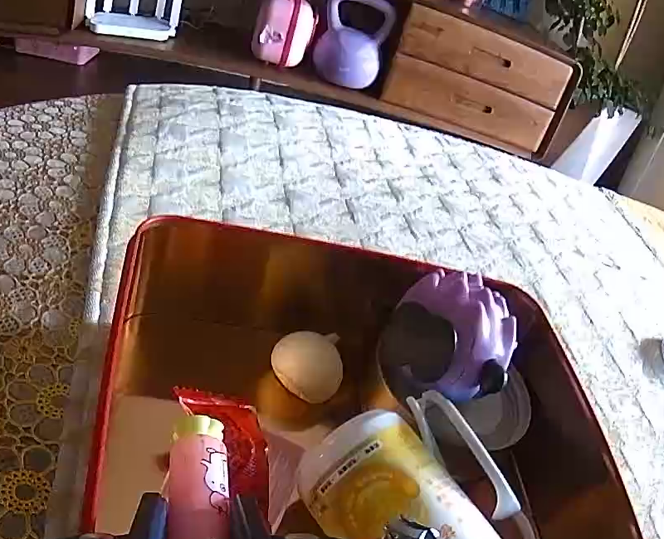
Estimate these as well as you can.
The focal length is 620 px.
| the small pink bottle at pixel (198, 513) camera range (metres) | 0.13 |
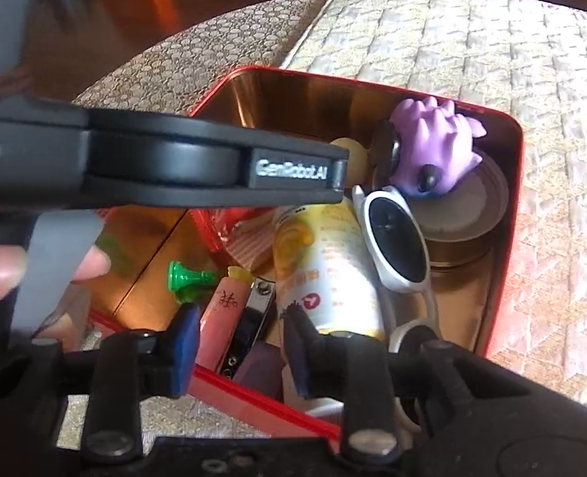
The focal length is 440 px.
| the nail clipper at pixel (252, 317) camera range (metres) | 0.22 |
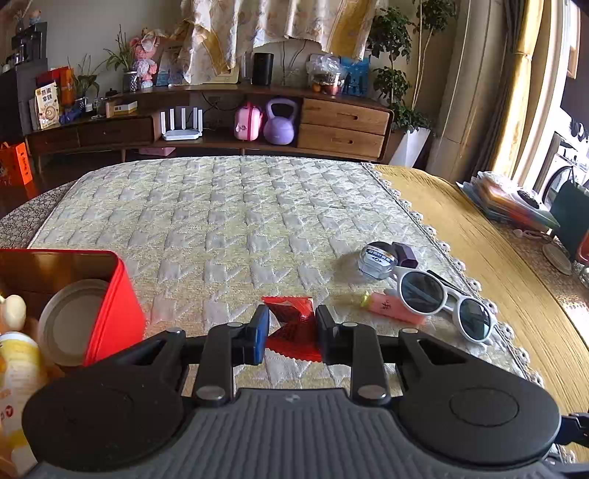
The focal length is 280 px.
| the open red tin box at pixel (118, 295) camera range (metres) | 0.14 |
